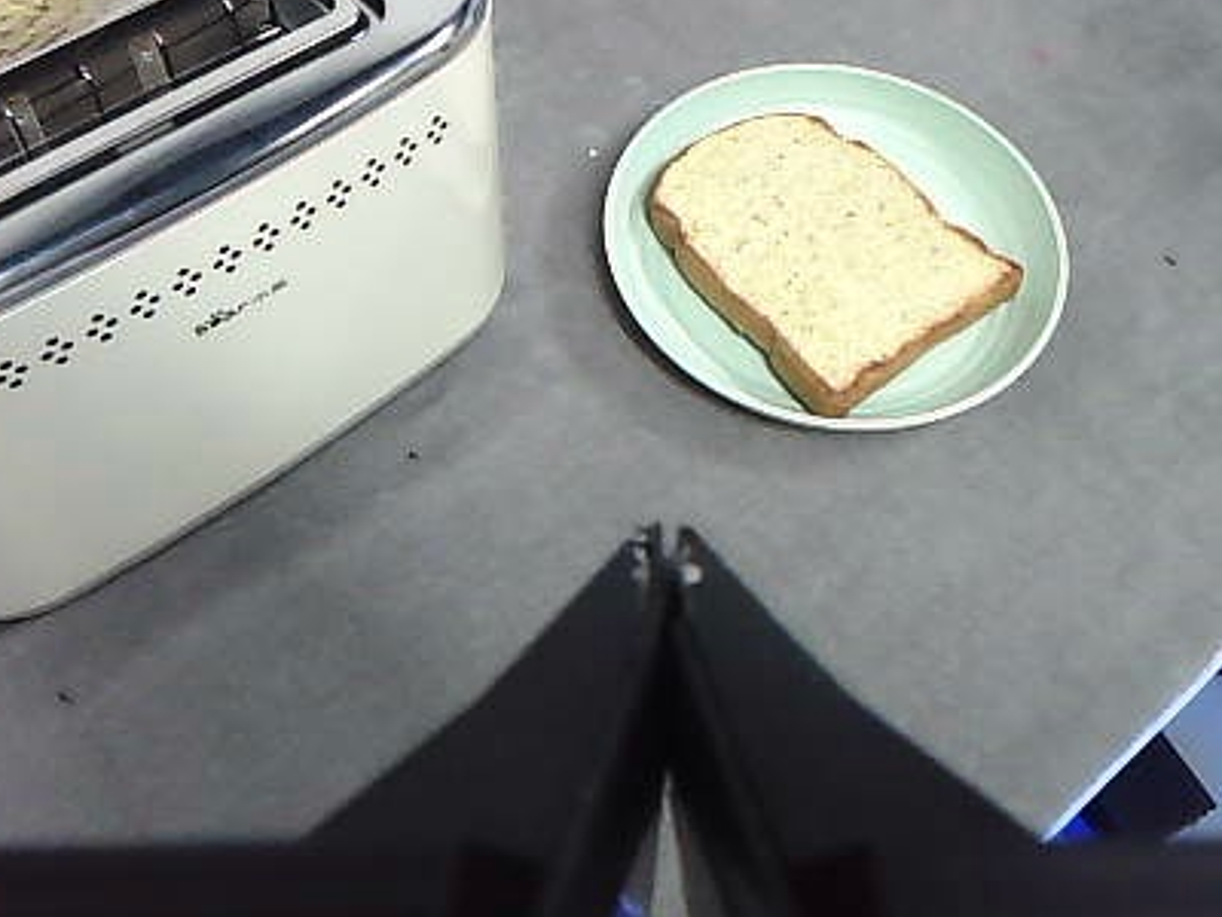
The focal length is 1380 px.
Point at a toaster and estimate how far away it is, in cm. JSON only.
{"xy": [41, 310], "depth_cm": 37.9}
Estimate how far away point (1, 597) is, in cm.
46.9
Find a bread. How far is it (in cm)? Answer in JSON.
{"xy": [786, 218], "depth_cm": 60.2}
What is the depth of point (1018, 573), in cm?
53.0
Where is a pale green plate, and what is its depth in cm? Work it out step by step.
Location: (957, 157)
Edge pixels: (606, 247), (1064, 247)
Size in the image = 1064 - 606 = 458 px
Physical size: about 20.2 cm
Distance = focal length * physical size / size in the image = 1380 * 20.2 / 458 = 60.9 cm
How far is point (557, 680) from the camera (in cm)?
9.8
